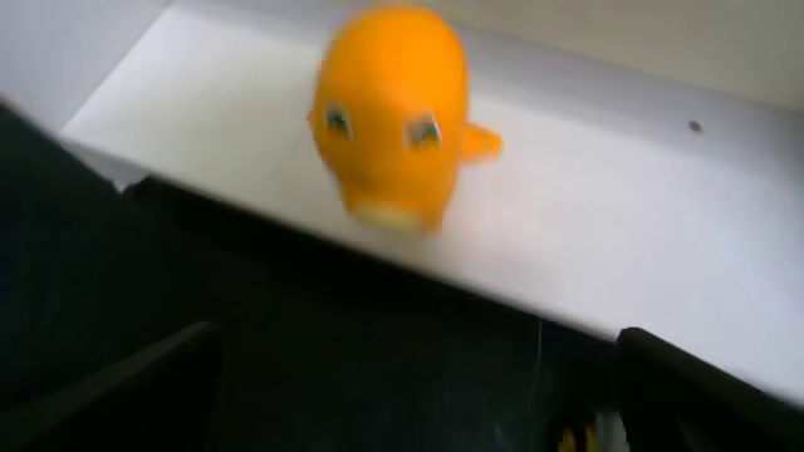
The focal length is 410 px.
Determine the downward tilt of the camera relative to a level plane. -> 66 degrees.
